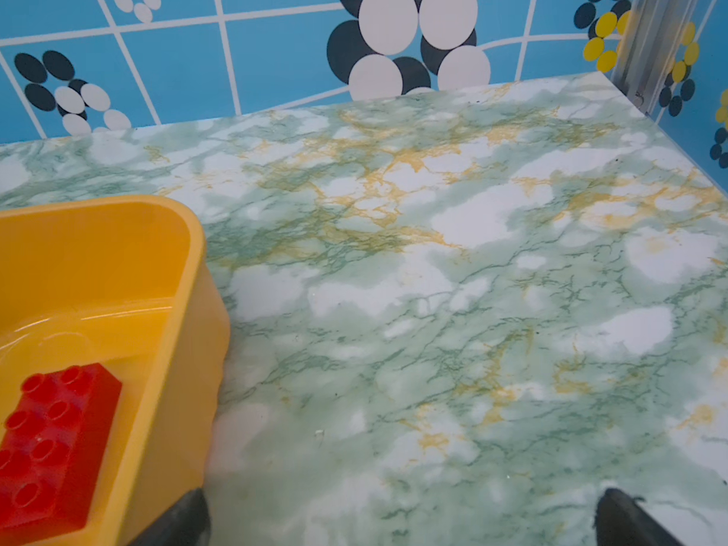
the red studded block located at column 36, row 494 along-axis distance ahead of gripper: 1.5 inches
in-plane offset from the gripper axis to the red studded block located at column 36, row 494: left: 5.2 inches; down: 1.7 inches
